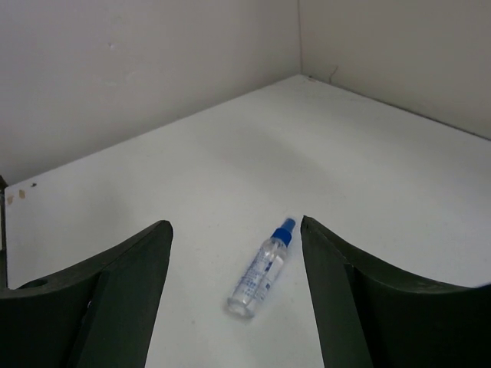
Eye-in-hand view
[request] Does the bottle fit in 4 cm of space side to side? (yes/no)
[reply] yes
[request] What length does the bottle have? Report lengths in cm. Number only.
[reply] 12.9
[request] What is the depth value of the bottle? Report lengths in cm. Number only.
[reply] 31.2
